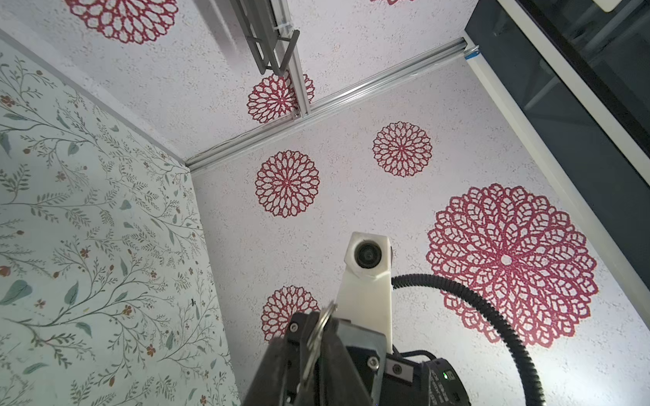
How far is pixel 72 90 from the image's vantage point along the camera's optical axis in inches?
17.29

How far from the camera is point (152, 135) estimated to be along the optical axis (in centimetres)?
66.0

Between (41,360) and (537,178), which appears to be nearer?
(41,360)

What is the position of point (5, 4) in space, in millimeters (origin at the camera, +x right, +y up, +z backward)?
(-479, 281, -348)

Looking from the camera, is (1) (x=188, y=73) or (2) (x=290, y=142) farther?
(2) (x=290, y=142)

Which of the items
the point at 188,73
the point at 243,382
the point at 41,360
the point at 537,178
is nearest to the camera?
the point at 41,360

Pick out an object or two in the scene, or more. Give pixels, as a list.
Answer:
- small metal ring (320, 328)

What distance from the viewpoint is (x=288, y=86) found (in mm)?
717

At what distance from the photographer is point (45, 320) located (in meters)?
0.279

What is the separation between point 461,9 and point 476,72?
17.0 cm

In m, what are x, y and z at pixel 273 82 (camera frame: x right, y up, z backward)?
(-0.143, 0.304, -0.690)

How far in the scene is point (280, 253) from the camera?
29.61 inches

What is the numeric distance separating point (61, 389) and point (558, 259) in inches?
37.41

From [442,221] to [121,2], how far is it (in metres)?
0.810

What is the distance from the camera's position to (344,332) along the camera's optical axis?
0.143 metres

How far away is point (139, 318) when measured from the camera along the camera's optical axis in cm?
41.4

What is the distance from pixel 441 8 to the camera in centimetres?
68.4

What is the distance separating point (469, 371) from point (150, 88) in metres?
0.969
